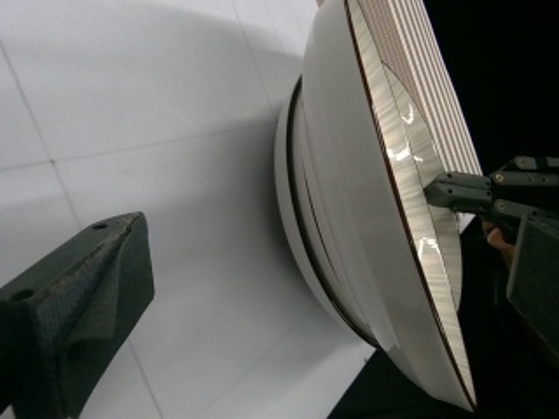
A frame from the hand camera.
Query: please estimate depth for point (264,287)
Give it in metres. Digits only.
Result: 0.181
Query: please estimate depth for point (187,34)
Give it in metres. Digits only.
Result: 0.180
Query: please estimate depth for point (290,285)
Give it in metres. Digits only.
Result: 0.194
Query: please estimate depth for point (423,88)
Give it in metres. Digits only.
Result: 0.407
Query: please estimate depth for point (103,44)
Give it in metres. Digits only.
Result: 0.148
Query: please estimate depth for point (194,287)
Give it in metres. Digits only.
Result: 0.153
